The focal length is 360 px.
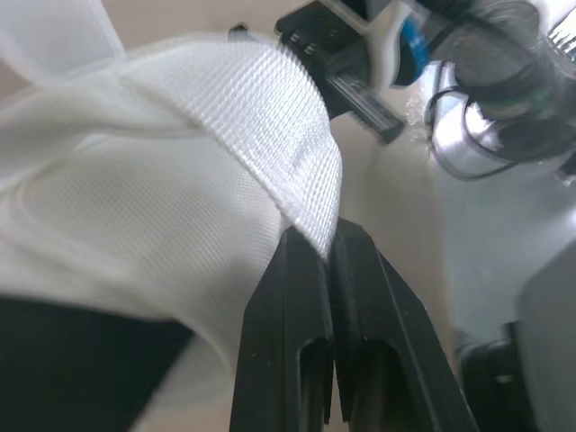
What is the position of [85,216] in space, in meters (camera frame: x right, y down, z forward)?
(-0.057, 0.001, 0.099)

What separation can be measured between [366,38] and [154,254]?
0.143 m

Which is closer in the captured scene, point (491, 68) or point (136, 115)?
point (136, 115)

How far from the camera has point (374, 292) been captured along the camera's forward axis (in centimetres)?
6.5

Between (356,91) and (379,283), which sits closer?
(379,283)

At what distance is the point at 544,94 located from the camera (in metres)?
0.265

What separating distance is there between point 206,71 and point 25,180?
7.0cm

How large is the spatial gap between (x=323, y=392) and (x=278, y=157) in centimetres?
4.4

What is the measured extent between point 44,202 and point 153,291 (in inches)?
1.70

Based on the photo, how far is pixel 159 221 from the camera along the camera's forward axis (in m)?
0.095

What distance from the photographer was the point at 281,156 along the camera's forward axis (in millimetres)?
72

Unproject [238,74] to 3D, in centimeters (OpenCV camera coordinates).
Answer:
(-1.0, -2.9, 7.2)

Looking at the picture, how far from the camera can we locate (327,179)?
7.8 centimetres

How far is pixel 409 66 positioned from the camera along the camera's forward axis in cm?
19.9

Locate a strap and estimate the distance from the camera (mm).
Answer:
(269, 116), 73 mm

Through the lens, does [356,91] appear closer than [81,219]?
No

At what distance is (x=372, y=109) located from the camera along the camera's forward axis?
161 mm

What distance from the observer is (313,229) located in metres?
0.072
